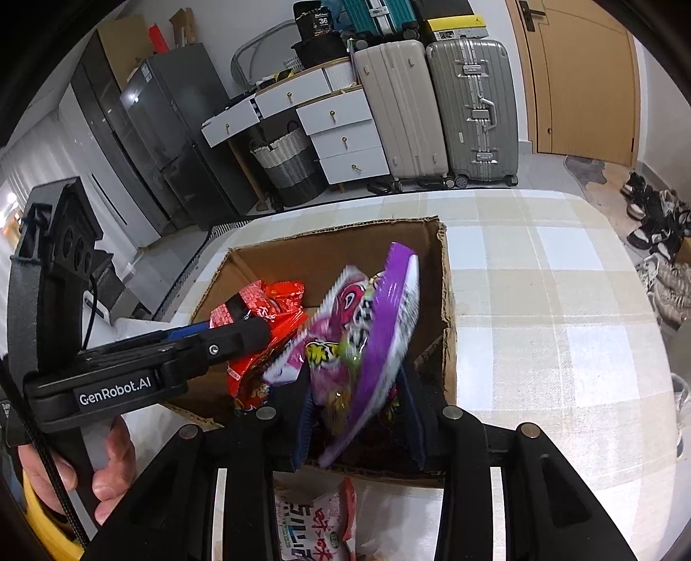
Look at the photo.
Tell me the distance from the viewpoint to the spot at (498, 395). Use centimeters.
~17.3 centimeters.
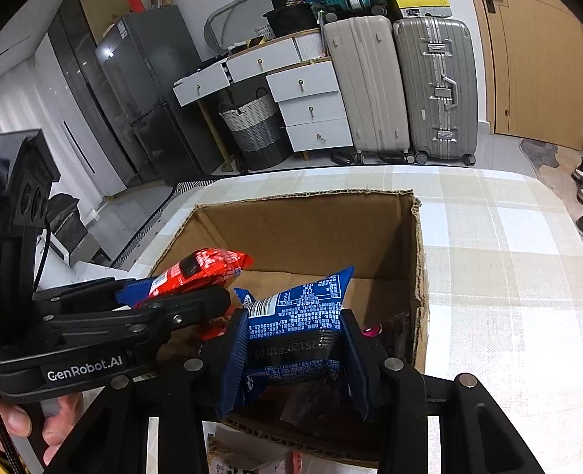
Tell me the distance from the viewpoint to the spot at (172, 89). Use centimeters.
~131.1 centimeters.
